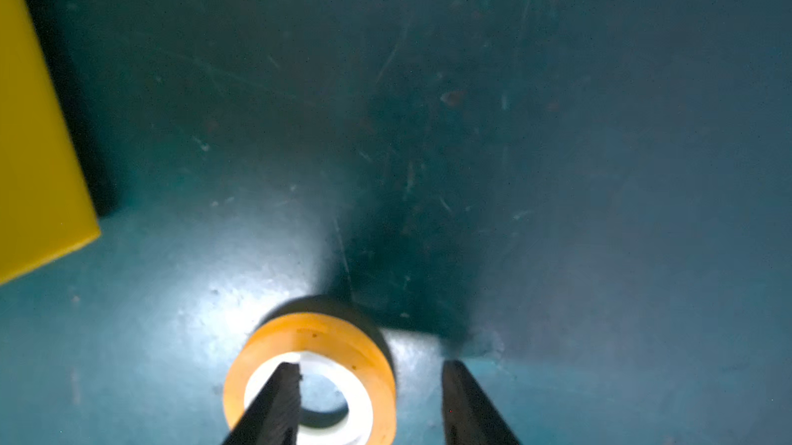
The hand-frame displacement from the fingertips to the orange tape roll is 0.5 inches to the left, 0.4 inches up and 0.2 inches forward.
